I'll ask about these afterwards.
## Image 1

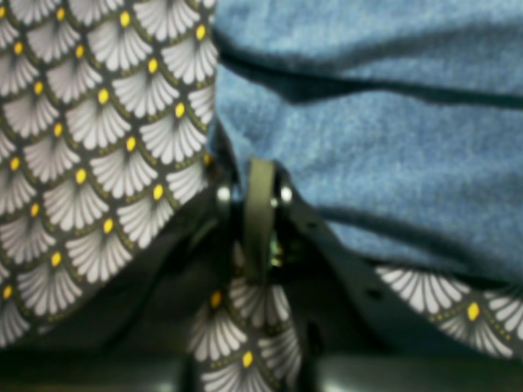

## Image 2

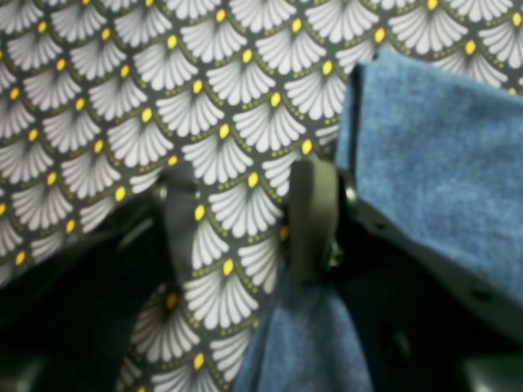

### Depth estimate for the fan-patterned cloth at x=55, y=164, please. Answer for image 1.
14.1 cm

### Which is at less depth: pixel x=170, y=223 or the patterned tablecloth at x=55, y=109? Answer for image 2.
pixel x=170, y=223

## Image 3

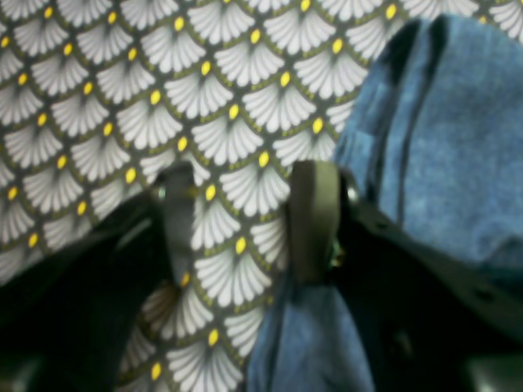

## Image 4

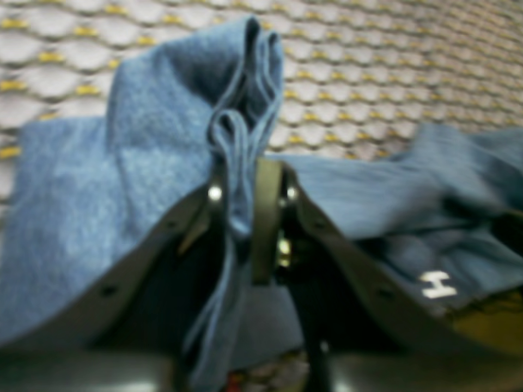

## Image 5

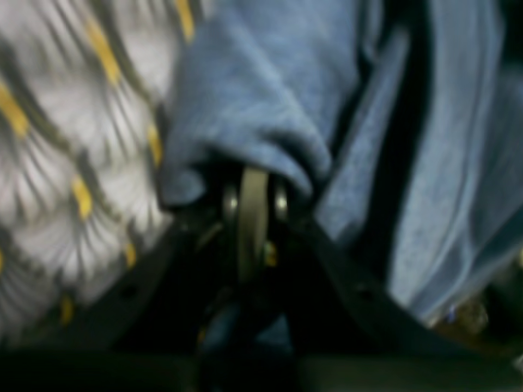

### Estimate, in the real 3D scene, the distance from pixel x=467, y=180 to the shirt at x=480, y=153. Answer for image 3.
1.3 cm

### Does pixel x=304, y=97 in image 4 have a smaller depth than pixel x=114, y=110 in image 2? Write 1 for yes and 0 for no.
0

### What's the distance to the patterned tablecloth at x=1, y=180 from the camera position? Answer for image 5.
7.3 cm

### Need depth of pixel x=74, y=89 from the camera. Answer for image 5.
7.6 cm

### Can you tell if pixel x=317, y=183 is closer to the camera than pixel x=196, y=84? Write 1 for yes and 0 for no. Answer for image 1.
1

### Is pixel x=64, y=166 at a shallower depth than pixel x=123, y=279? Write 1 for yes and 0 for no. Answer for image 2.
0

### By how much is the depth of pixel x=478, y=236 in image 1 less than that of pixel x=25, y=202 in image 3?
2.6 cm

